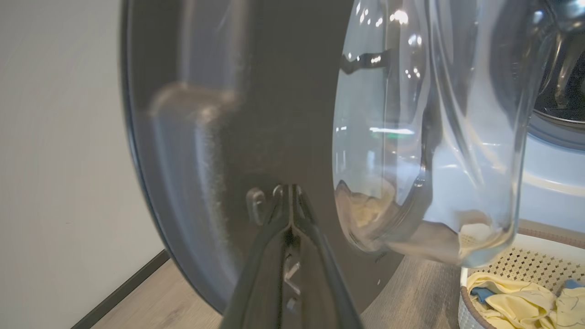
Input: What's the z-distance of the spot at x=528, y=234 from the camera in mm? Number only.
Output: 408
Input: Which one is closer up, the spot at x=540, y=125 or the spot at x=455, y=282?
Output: spot at x=540, y=125
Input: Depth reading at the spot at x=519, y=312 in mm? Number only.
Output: 352
